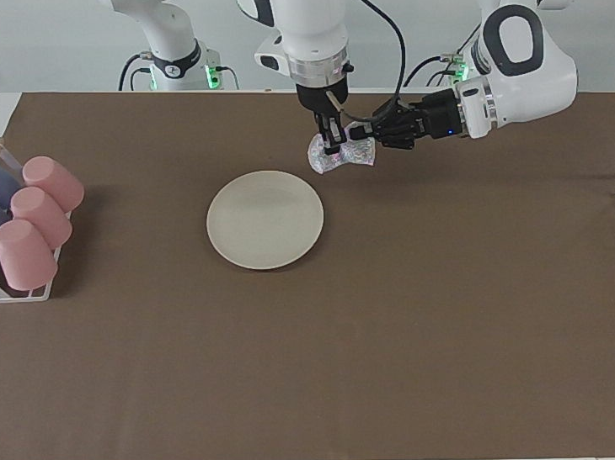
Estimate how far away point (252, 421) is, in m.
0.817
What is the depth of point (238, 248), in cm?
98.9
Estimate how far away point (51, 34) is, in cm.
181.6
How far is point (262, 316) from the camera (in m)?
0.919
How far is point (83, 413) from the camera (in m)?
0.819
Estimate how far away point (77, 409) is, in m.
0.822
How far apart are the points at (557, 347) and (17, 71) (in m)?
2.023
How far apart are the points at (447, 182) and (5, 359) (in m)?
0.878
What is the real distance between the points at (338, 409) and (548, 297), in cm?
43.2
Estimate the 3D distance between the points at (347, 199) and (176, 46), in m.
0.568
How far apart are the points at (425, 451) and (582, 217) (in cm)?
56.4
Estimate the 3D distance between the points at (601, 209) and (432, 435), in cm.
58.0
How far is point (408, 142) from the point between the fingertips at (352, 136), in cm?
9.6
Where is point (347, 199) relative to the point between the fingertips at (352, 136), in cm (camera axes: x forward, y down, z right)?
20.6, 10.9, -0.5
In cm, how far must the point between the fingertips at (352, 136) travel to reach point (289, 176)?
25.3
